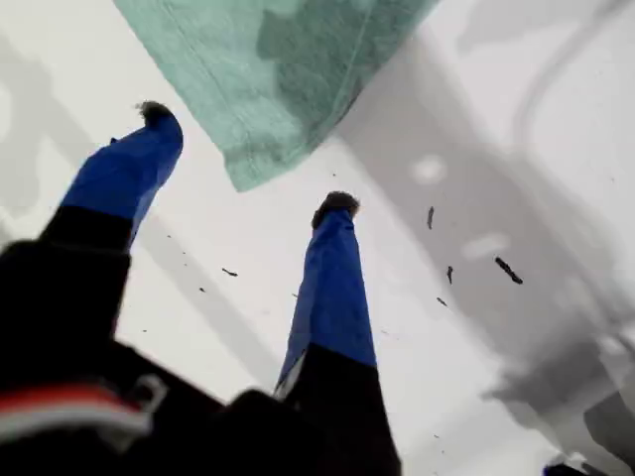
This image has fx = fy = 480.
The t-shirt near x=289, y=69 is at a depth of 220 millimetres.
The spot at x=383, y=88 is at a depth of 204 millimetres.
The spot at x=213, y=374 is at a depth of 380 millimetres.
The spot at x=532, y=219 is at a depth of 203 millimetres.
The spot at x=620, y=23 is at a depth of 158 millimetres.
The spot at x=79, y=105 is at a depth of 306 millimetres.
